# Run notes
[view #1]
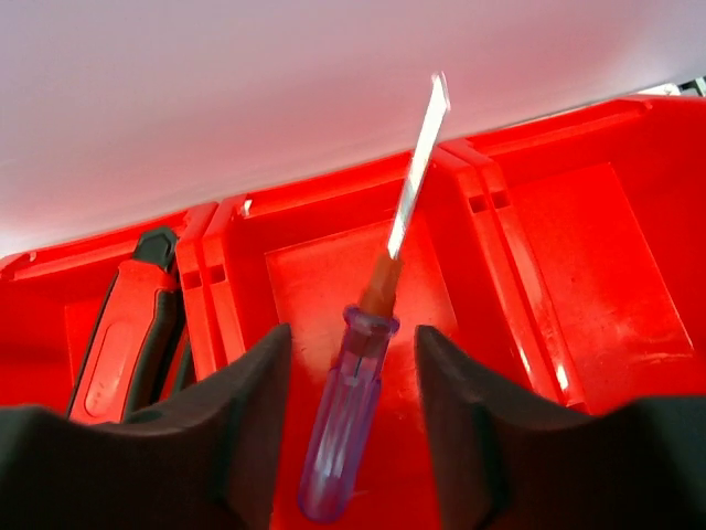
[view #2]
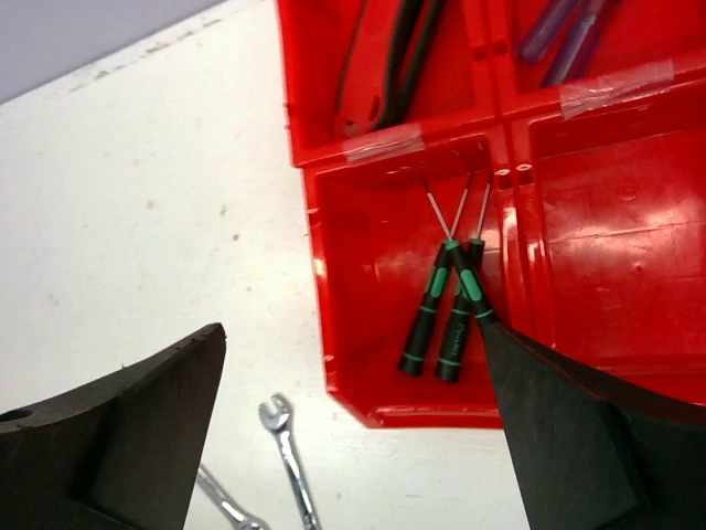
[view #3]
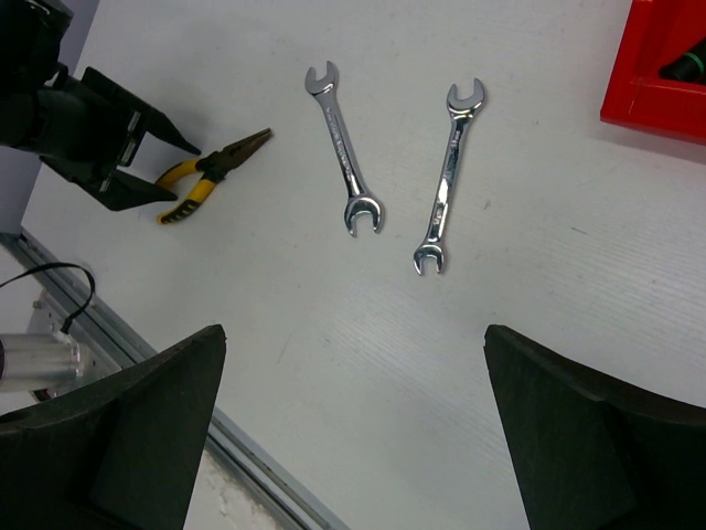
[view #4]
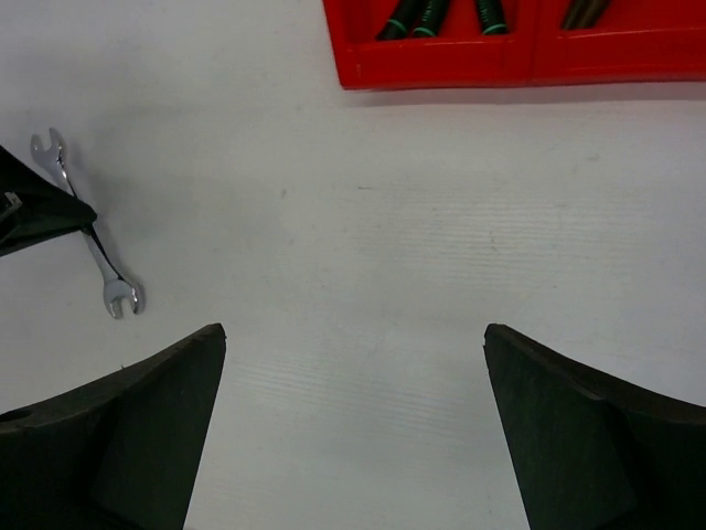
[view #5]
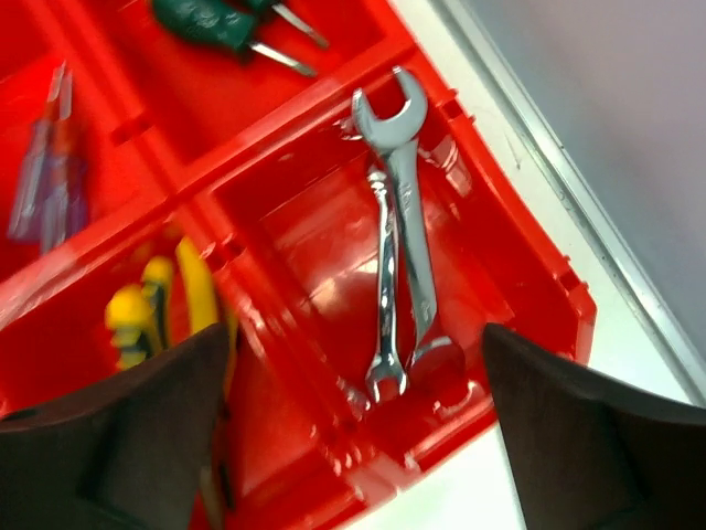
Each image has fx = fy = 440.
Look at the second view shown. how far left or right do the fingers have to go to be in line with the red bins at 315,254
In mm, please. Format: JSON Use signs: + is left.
{"left_mm": 23}

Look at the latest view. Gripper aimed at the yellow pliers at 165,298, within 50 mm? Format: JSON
{"answer": false}

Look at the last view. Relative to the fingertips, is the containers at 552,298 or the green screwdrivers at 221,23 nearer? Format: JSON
{"answer": "containers"}

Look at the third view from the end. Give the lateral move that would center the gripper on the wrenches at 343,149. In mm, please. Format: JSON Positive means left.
{"left_mm": 9}

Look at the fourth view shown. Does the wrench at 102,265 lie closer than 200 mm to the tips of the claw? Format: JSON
{"answer": false}

